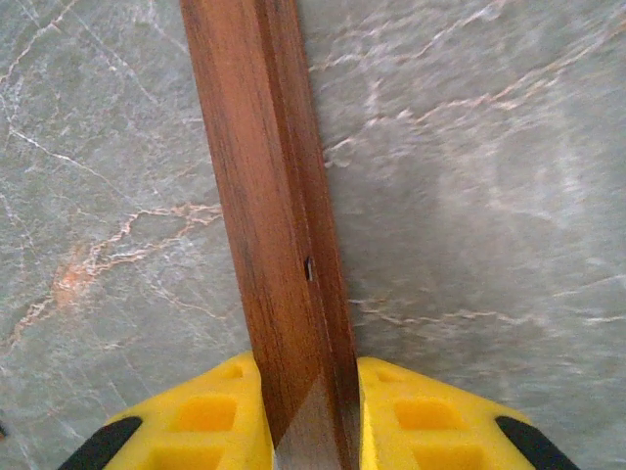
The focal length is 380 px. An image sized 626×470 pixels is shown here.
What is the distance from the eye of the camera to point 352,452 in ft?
0.295

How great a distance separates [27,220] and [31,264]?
0.013 m

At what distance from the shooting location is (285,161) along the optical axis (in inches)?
2.98

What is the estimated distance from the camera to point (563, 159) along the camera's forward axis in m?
0.083

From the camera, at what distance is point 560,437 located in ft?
0.307

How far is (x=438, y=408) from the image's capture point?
0.232 ft

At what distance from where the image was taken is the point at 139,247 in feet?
0.337

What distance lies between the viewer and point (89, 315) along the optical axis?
0.356 ft

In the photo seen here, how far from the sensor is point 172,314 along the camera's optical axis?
104 mm

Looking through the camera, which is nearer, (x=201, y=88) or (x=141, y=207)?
(x=201, y=88)

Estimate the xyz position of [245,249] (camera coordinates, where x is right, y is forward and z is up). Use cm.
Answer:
(-1.4, 7.7, -0.3)

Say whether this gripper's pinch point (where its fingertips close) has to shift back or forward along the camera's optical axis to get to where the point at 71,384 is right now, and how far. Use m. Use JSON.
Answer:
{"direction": "forward", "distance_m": 0.020}

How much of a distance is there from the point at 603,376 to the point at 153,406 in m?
0.099

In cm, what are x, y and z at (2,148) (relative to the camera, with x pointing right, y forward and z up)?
(-8.6, 10.4, 2.3)

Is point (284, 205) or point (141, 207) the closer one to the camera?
point (284, 205)

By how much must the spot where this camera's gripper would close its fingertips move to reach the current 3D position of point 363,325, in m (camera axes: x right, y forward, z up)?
(0.011, 0.003, 0.012)

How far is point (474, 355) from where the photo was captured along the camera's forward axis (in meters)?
0.093

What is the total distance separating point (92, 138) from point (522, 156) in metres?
0.106

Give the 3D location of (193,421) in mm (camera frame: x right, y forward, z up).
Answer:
(-23, 71, -35)

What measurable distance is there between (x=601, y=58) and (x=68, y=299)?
145 millimetres

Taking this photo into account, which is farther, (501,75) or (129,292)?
(129,292)

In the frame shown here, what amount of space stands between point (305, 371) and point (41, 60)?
0.102m

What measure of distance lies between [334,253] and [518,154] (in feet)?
0.153

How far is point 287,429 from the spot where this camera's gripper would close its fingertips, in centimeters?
1.6

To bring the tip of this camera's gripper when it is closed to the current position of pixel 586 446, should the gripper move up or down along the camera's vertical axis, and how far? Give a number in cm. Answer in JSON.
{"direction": "down", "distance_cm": 1.7}
